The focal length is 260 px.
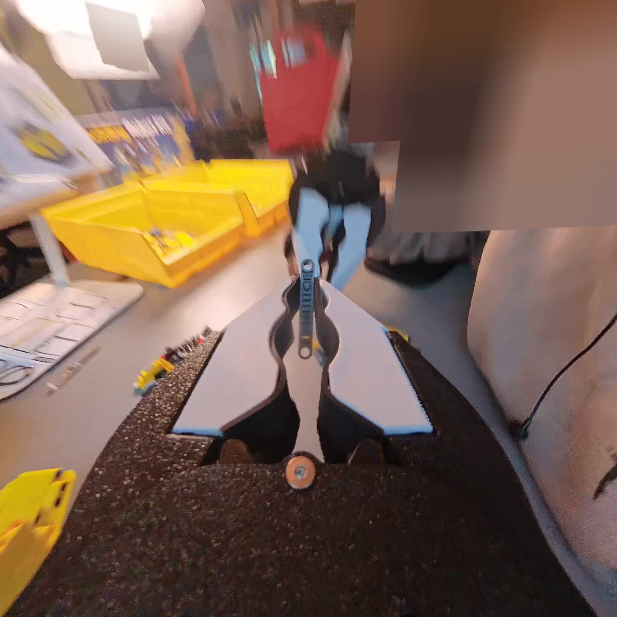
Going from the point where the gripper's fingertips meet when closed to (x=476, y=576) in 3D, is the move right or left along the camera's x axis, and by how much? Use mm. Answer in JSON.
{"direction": "right", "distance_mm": 26}

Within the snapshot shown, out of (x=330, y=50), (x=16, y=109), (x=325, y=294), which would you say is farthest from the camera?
(x=330, y=50)

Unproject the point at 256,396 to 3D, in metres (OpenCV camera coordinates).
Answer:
(-0.014, 0.024, 0.072)

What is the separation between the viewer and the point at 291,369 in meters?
0.285

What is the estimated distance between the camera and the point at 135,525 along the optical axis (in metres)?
0.045

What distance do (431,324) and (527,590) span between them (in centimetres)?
31.1

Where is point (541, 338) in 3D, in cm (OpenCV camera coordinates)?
(17.8, 2.3, 19.8)

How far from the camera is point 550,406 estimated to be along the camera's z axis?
184 millimetres

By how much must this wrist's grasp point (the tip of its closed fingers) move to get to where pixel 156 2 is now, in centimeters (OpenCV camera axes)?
(-29.0, -57.3, 34.3)

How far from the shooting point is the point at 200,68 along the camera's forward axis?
0.656 meters

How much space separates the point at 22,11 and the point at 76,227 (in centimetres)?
37.7

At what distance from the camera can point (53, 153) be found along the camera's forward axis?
1.081ft

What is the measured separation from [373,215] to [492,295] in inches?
5.40

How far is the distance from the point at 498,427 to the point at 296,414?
0.568ft

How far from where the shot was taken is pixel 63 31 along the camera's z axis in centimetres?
50.1

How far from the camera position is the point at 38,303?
1.237 feet

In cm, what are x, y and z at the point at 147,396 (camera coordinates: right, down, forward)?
(-4.4, 2.4, 7.2)

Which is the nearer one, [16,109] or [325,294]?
[325,294]

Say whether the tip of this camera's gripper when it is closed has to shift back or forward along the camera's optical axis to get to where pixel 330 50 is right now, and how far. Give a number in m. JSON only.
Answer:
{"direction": "forward", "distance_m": 0.676}

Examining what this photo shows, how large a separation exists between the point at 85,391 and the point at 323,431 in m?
0.257

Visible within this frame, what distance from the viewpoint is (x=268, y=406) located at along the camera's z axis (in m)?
0.069

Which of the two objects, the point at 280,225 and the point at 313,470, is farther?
the point at 280,225

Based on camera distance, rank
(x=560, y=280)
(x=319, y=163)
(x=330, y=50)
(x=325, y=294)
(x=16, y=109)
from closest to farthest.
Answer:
(x=325, y=294)
(x=560, y=280)
(x=319, y=163)
(x=16, y=109)
(x=330, y=50)

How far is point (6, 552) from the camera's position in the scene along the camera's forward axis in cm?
12.0

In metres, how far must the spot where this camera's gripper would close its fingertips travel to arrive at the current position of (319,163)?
0.144

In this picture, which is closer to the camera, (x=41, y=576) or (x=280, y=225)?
(x=41, y=576)

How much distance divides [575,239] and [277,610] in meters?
0.252
